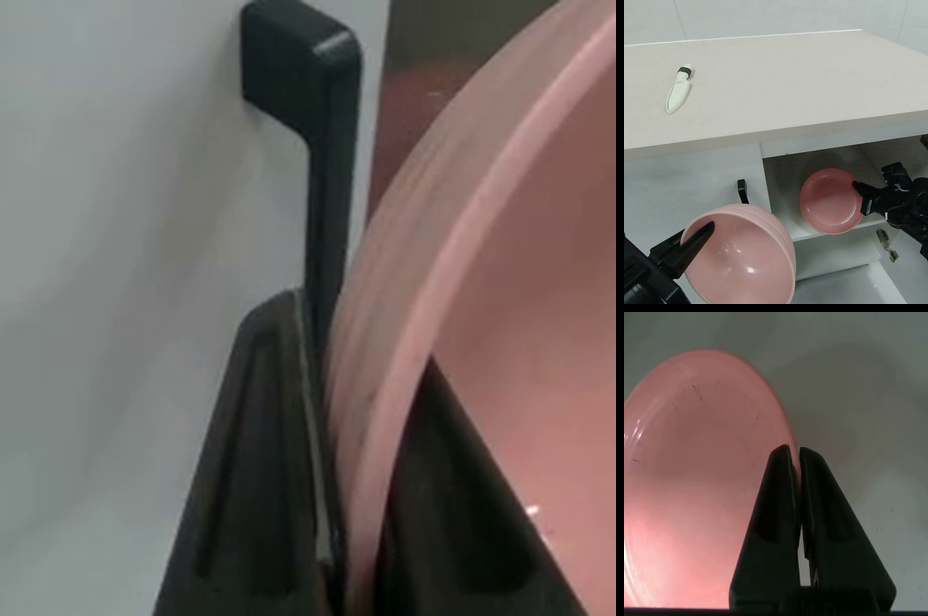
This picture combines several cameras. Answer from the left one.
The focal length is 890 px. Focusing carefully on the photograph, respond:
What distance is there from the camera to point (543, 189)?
133 mm

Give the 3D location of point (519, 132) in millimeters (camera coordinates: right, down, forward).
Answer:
(19, -15, 81)

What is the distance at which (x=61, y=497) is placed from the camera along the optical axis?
0.690 ft

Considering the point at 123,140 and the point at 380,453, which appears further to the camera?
the point at 123,140

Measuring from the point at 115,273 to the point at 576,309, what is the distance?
0.296 ft

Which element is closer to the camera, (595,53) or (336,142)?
(595,53)

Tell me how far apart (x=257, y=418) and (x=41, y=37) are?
7.9cm

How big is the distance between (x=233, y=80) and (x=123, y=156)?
2.8cm

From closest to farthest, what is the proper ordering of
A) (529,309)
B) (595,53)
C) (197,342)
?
(595,53), (529,309), (197,342)

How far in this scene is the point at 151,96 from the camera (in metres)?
0.163

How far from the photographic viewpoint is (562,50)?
0.279 feet

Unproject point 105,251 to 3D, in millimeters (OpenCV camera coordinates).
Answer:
(-40, -11, 175)

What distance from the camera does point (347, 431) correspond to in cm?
8.7

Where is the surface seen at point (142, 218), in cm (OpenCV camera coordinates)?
(-3.3, -1.8, 17.9)

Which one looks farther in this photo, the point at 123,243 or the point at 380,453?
the point at 123,243

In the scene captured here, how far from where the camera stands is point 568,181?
0.134 meters

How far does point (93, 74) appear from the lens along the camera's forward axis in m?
0.151

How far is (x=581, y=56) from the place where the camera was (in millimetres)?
81

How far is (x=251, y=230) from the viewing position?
208mm

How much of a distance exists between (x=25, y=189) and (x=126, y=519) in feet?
0.382

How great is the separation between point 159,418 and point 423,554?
0.153 m

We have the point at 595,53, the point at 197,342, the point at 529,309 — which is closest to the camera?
the point at 595,53

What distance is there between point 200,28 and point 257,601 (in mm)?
119
